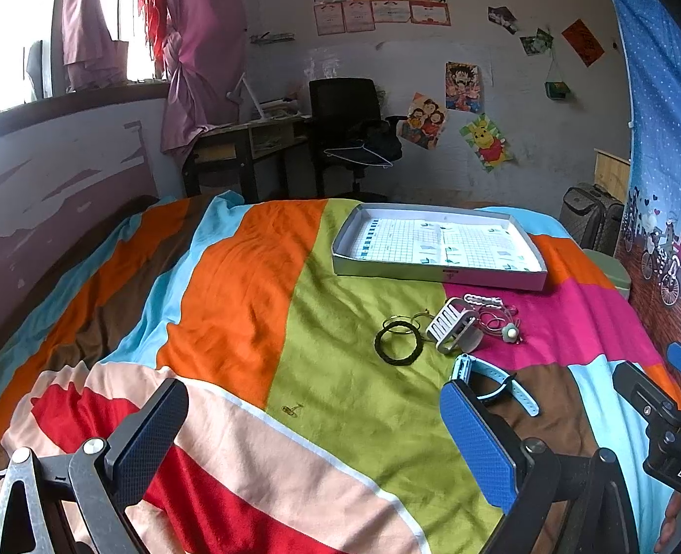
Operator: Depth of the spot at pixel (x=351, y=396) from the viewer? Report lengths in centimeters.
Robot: ~27.7cm
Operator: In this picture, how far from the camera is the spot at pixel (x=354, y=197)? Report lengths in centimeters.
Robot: ~202.8cm
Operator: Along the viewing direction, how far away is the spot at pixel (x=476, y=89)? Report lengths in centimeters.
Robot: ~170.1cm
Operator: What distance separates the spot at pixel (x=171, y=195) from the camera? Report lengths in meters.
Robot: ~1.155m
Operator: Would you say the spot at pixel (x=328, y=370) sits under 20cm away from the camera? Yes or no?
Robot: no
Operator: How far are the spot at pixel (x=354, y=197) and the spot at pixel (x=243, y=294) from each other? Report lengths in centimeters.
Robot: ~174.8cm
